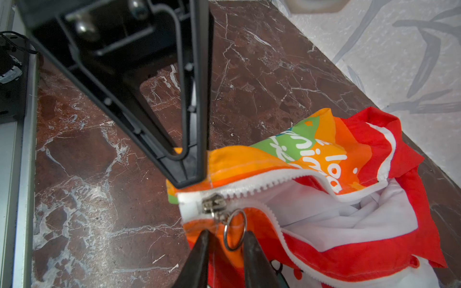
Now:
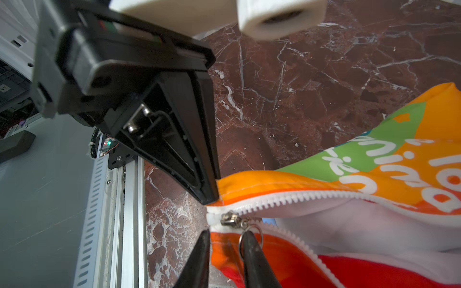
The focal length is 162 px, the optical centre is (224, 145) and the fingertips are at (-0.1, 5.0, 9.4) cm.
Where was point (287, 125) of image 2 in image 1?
[225, 116]
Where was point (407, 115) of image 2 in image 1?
[311, 122]
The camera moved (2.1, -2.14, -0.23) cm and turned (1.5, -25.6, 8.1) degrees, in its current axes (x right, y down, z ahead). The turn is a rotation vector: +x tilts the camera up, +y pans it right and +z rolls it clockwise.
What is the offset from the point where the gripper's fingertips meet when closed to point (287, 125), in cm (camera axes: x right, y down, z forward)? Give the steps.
Match in image 1: (225, 116)
Lens distortion: small, but non-square pixels can throw off triangulation
Estimated depth ≈ 29.7 cm
Right of the camera ≈ 11.5 cm
Down from the camera ≈ -3.4 cm
From the fingertips = (right, down, depth) - fingertips = (11.5, -3.4, 29.7) - (-0.1, 5.0, 9.4) = (11.6, -8.4, 20.3) cm
Between the fingers? no
